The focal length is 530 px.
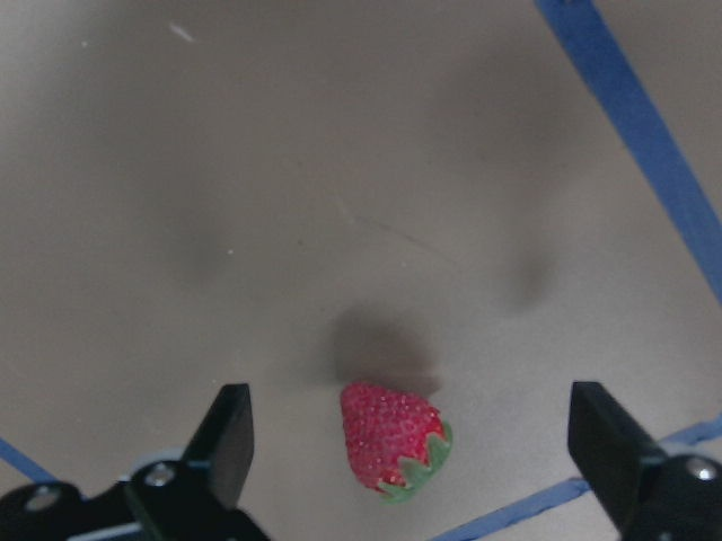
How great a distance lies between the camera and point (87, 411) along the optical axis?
18.5 cm

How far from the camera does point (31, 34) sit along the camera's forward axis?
0.129 meters

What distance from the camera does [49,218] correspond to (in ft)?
0.495

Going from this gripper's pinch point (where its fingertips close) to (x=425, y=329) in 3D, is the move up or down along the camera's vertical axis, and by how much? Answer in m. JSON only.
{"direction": "up", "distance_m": 0.020}

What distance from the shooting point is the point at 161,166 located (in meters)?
0.141

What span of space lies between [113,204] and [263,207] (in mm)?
43

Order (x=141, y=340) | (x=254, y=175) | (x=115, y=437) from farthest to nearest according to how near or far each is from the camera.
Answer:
(x=115, y=437), (x=141, y=340), (x=254, y=175)

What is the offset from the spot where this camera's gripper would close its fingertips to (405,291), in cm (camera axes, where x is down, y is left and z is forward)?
(-3.2, 0.1, -0.6)

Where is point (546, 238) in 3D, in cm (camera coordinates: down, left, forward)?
(-0.8, -4.8, 14.3)

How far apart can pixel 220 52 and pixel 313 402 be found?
0.359 feet

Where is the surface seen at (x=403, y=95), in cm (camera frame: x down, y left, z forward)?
(-4.3, -0.8, 12.9)

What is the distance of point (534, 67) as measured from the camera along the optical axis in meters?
0.124

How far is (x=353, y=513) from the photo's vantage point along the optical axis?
199 millimetres

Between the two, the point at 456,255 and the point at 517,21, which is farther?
the point at 456,255

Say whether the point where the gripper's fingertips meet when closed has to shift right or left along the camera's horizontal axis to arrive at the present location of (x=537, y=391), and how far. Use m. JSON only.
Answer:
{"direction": "right", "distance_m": 0.041}

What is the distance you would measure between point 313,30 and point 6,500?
0.114 meters

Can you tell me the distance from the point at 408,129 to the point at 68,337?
0.127 m

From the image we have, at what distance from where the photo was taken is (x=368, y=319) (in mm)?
159

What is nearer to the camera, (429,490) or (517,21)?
(517,21)

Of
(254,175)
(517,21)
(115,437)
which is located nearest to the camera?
(517,21)

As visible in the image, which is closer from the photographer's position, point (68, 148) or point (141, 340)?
point (68, 148)

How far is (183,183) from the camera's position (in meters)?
0.143

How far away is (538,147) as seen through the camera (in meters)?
0.132

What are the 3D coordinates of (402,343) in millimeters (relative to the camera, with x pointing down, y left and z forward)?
(23, -10, 162)

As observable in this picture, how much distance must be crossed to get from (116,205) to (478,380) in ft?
0.391

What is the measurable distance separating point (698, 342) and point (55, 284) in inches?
7.62

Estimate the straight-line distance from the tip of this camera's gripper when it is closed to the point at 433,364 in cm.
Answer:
1.3
